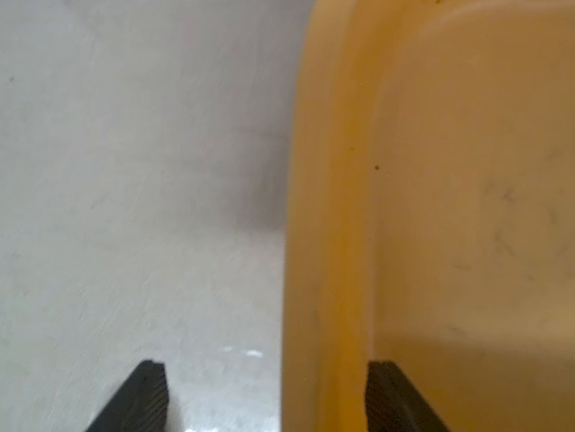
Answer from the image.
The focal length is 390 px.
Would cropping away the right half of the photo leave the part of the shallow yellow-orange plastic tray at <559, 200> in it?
no

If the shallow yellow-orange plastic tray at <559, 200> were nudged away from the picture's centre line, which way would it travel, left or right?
right

